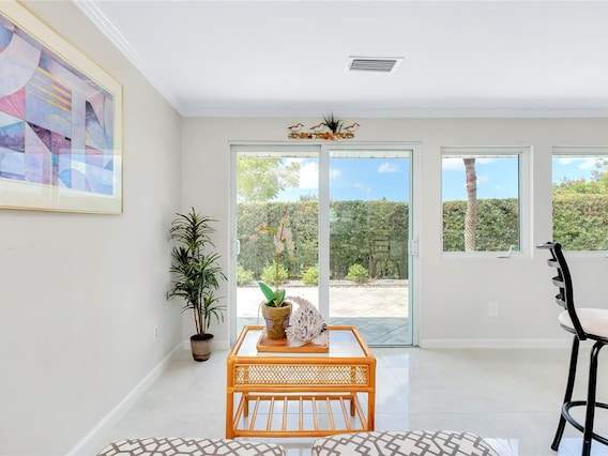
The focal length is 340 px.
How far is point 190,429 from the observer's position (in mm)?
1989

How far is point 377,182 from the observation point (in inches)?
140

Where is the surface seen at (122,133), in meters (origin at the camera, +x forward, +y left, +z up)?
(2.10, 1.14, 0.60)

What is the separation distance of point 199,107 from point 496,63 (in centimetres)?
251

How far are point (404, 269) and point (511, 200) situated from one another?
130 cm

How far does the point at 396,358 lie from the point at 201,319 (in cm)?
184

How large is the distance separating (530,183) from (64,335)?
4039mm

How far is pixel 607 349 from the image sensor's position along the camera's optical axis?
3443mm

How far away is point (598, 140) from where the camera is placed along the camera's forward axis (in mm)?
3540

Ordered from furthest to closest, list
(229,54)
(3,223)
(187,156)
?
(187,156) → (229,54) → (3,223)

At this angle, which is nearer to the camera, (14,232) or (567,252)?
(14,232)

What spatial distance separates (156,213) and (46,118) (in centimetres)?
133

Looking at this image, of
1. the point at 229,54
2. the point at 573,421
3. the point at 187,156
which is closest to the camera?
the point at 573,421

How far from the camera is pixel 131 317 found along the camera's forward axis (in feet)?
7.35

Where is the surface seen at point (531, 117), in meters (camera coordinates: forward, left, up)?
(3.47, -2.25, 1.10)

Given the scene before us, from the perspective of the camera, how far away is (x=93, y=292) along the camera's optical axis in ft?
5.94

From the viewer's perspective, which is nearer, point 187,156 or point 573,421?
point 573,421

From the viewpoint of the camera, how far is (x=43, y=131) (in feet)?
4.61

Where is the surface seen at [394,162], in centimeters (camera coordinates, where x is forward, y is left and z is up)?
(356, -93, 68)

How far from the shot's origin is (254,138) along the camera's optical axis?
3.40 meters

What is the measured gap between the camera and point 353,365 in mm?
1726

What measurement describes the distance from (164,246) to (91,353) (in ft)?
3.92

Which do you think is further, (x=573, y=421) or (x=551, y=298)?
(x=551, y=298)
